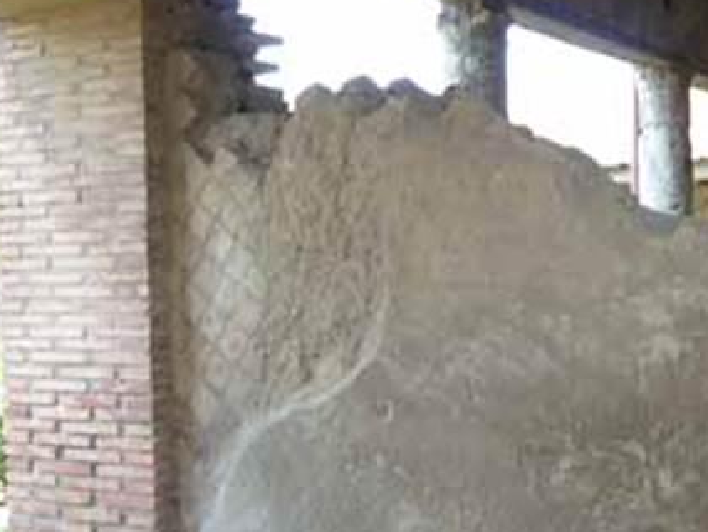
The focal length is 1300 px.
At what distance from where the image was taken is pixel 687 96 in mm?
7536

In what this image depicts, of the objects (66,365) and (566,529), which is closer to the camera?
(566,529)

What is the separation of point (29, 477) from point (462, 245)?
1.72 m

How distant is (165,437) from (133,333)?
13.5 inches

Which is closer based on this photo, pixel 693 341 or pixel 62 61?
pixel 693 341

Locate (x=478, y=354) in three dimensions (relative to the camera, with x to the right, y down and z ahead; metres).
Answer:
(0.35, 0.25, 3.63)

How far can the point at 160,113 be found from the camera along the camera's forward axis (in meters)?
4.20

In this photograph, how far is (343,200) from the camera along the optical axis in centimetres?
391

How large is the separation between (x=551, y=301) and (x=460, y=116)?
589 millimetres

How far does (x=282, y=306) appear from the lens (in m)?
4.01

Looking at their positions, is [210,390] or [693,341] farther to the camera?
[210,390]

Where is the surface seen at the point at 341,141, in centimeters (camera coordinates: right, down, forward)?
(-3, -36, 391)

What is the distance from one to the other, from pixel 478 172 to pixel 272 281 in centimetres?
77

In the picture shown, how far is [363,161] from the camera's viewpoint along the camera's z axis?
386 cm

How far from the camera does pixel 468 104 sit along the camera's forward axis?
12.0ft

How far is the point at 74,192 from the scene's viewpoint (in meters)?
4.29

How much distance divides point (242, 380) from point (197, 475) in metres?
0.37

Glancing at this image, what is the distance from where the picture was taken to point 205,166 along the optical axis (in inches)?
164

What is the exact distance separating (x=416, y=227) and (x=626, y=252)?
65 centimetres

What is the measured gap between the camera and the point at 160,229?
4.20 metres

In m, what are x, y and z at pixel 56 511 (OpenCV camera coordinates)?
(-0.97, 0.81, 4.34)
